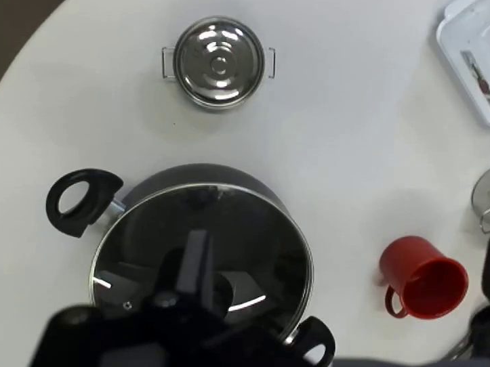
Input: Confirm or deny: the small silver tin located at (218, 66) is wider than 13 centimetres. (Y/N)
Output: N
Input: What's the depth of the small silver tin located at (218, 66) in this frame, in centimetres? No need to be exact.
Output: The camera is 55 centimetres from the small silver tin located at (218, 66).
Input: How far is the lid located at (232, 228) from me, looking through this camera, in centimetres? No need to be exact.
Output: 61 centimetres.
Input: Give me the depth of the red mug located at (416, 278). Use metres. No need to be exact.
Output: It's about 0.67 metres away.
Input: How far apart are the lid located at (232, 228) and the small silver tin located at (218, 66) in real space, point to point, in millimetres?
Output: Close to 194 millimetres.
